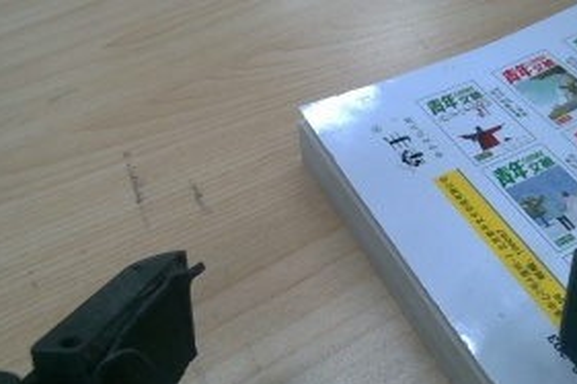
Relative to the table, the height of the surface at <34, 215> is 0.0 centimetres.
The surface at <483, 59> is 2.0 centimetres above the table.
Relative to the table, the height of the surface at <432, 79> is 2.1 centimetres.
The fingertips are 2.9 centimetres off the table.
